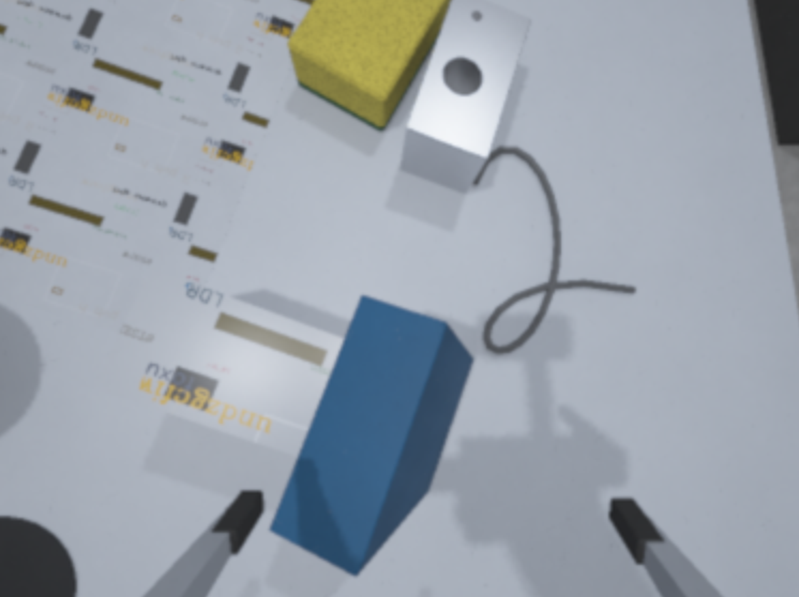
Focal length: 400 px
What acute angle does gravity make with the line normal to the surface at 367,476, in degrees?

20 deg

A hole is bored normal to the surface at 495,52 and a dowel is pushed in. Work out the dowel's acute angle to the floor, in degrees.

90 deg

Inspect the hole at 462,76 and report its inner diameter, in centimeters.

2.6cm

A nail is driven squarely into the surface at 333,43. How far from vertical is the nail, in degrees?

0 deg

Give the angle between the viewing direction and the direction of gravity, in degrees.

9 deg

